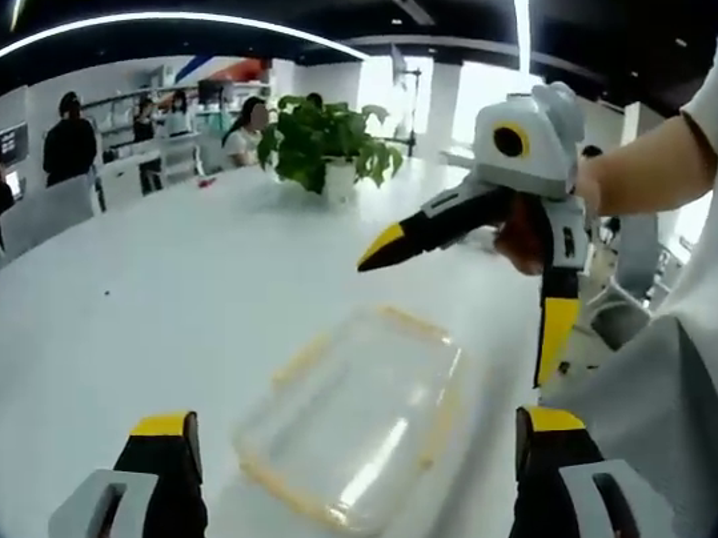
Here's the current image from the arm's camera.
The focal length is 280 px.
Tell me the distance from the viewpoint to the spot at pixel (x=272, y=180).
94.9 centimetres from the camera.
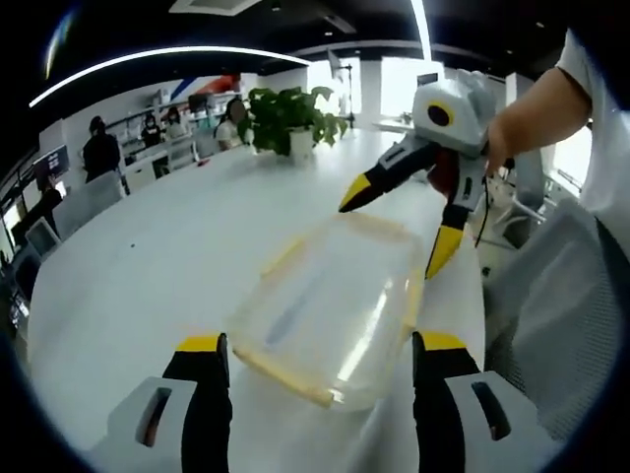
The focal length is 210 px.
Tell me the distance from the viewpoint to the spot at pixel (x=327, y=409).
12.3 centimetres from the camera.
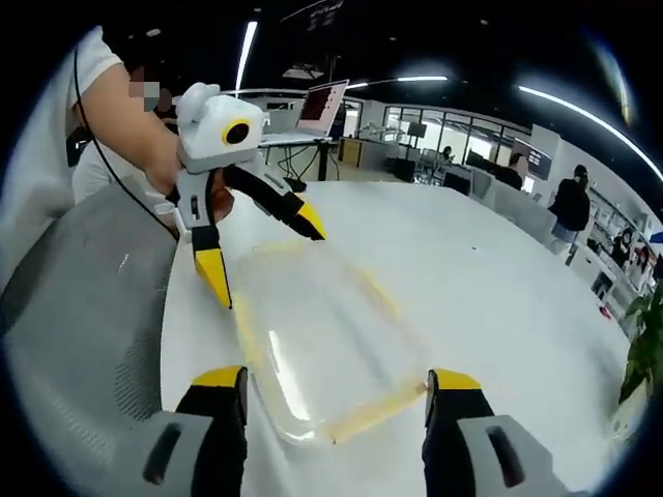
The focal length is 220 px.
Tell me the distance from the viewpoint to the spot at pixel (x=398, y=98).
462.2 centimetres from the camera.
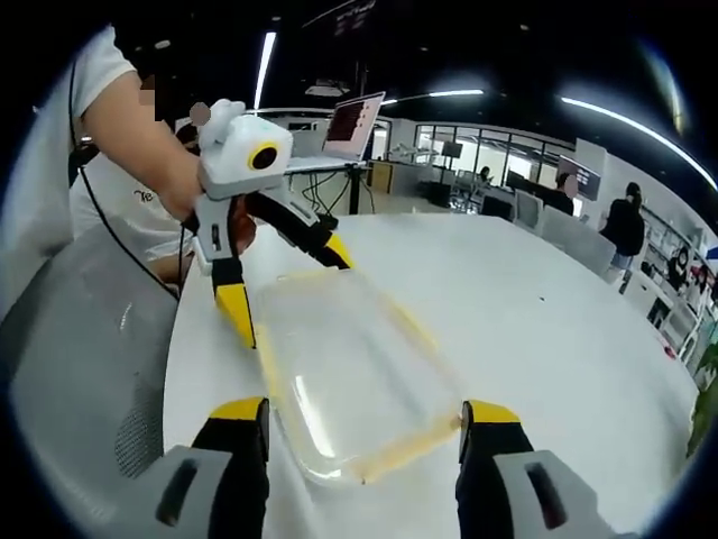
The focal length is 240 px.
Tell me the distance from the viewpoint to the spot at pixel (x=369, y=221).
61.5 centimetres from the camera.
